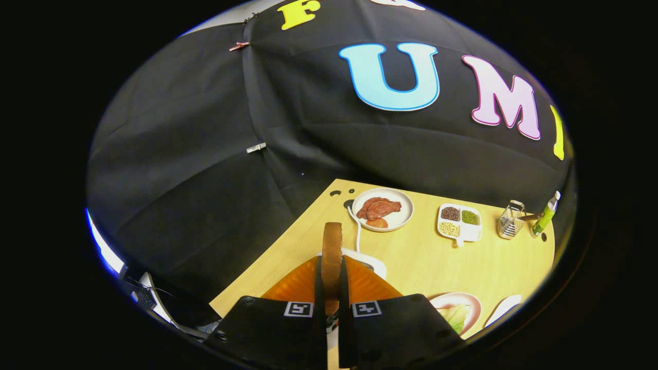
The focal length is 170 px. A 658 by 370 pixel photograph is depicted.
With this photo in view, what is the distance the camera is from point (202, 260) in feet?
1.717

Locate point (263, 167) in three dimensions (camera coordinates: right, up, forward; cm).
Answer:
(-34.7, 13.8, 78.4)

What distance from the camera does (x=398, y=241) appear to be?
1.427ft

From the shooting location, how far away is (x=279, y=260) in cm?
42.1

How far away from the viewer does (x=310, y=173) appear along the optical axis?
2.884 ft

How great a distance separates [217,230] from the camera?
23.61 inches

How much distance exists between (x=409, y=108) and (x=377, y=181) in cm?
37.9

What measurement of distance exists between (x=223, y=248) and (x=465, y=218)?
0.978 meters

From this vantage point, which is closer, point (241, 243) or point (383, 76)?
point (383, 76)

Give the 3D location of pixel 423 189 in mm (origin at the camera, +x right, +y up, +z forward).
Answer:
(369, 12, 622)

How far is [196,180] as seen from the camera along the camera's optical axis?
507mm

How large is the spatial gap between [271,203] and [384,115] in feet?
2.329

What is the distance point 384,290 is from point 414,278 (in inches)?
12.95

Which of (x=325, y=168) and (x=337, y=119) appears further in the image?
(x=325, y=168)

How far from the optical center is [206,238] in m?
0.554

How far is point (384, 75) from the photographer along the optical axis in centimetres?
40.3

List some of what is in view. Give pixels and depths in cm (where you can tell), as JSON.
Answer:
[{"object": "leafy greens", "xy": [455, 314]}, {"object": "small metal grater", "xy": [511, 221]}, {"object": "plate", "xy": [475, 303]}, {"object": "green-capped bottle", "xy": [546, 215]}, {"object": "light wooden table", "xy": [411, 257], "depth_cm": 37.7}, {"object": "white toaster", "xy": [370, 262], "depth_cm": 23.0}]
